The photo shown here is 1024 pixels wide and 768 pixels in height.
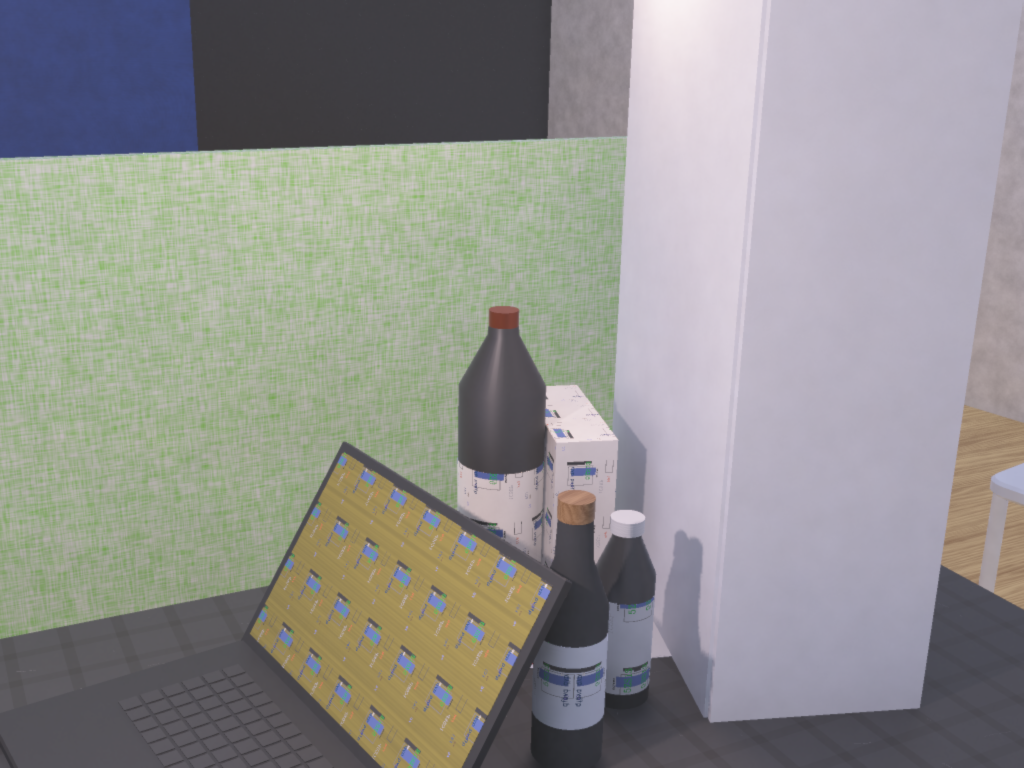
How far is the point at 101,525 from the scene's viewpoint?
4.999 feet

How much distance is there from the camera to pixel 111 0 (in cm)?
382.9

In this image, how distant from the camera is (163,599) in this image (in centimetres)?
159.1

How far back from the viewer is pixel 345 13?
4735 millimetres

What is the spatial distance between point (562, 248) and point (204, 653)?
2.726 feet

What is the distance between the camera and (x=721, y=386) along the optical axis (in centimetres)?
98.5

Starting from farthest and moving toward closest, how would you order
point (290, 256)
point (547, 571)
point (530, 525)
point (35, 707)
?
1. point (290, 256)
2. point (530, 525)
3. point (35, 707)
4. point (547, 571)

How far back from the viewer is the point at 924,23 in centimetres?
88.5

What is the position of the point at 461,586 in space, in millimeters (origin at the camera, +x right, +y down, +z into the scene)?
(-41, 163, 961)

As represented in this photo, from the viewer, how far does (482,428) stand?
1165 mm

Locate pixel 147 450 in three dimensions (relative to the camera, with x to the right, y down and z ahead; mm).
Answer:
(-465, 85, 1523)

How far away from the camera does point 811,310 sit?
94.3 cm

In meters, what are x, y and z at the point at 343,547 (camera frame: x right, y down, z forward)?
(-0.154, 0.149, 1.088)

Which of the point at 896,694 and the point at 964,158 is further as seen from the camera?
the point at 896,694

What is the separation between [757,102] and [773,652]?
1.537 feet

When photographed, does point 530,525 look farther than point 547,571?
Yes

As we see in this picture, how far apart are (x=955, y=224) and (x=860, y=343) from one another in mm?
117

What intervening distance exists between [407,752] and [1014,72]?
3.423 meters

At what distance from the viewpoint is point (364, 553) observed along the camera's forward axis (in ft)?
3.488

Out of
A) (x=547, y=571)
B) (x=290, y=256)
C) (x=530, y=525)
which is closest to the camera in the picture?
(x=547, y=571)

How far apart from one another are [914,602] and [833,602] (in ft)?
0.246

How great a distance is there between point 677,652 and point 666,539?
0.353 ft

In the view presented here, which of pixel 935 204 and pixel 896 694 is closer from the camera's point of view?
pixel 935 204
